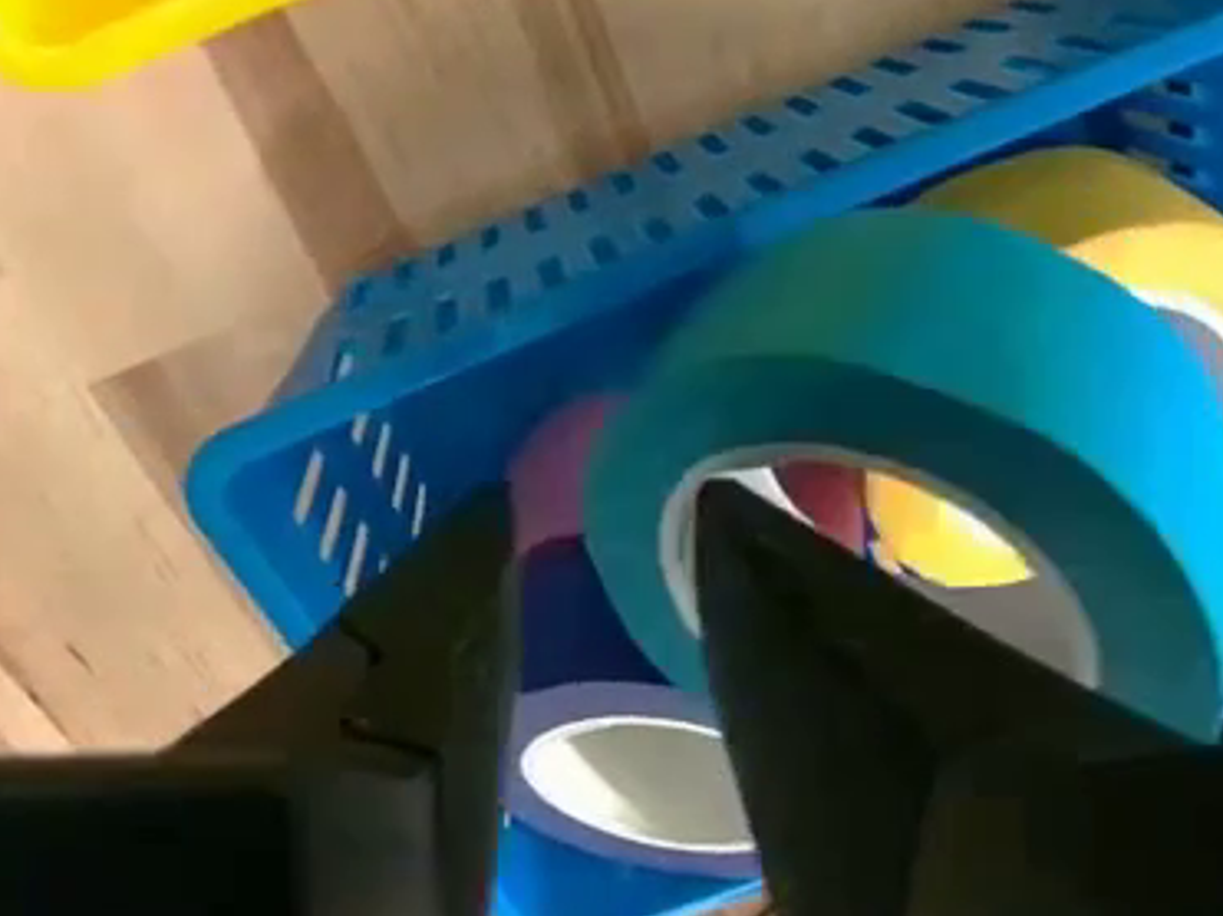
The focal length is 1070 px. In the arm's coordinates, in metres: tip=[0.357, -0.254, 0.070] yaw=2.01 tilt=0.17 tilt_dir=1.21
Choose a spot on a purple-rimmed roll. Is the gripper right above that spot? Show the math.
Purple-rimmed roll: at (595, 766)
Spot straight below the gripper: (532, 245)
Gap right in the image ≈ 0.003 m
Gap up in the image ≈ -0.060 m
Image right, in the arm's axes = (cos(yaw), sin(yaw)) = (cos(2.01), sin(2.01)) = (-0.425, 0.905)
Image up, in the arm's axes = (-sin(yaw), cos(yaw)) = (-0.905, -0.425)
Move = gap right · image right + gap up · image up = 0.003 · (-0.425, 0.905) + (-0.060) · (-0.905, -0.425) = (0.053, 0.028) m
New position = tip + move = (0.357, -0.254) + (0.053, 0.028) = (0.410, -0.226) m
Length of the move = √(0.053² + 0.028²) = 0.060 m
Lined up (within 0.02 m)? 0.060 ≥ 0.02, so no
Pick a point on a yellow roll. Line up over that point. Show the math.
Yellow roll: at (1188, 268)
Spot straight below the gripper: (532, 245)
Gap right in the image ≈ 0.073 m
Gap up in the image ≈ 0.016 m (measured in the arm's xy plane; from this camera angle, the point appears below the landing spot)
Image right, in the arm's axes = (cos(yaw), sin(yaw)) = (cos(2.01), sin(2.01)) = (-0.425, 0.905)
Image up, in the arm's axes = (-sin(yaw), cos(yaw)) = (-0.905, -0.425)
Move = gap right · image right + gap up · image up = 0.073 · (-0.425, 0.905) + 0.016 · (-0.905, -0.425) = (-0.046, 0.059) m
New position = tip + move = (0.357, -0.254) + (-0.046, 0.059) = (0.311, -0.195) m
Length of the move = √((-0.046)² + 0.059²) = 0.075 m
Lined up already (within 0.02 m)? 0.075 ≥ 0.02, so no
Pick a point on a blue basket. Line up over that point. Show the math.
Blue basket: at (1026, 107)
Spot straight below the gripper: (532, 245)
Gap right in the image ≈ 0.046 m
Gap up in the image ≈ 0.036 m
Image right, in the arm's axes = (cos(yaw), sin(yaw)) = (cos(2.01), sin(2.01)) = (-0.425, 0.905)
Image up, in the arm's axes = (-sin(yaw), cos(yaw)) = (-0.905, -0.425)
Move = gap right · image right + gap up · image up = 0.046 · (-0.425, 0.905) + 0.036 · (-0.905, -0.425) = (-0.052, 0.026) m
New position = tip + move = (0.357, -0.254) + (-0.052, 0.026) = (0.305, -0.228) m
Length of the move = √((-0.052)² + 0.026²) = 0.058 m
Lined up already (within 0.02 m)? 0.058 ≥ 0.02, so no
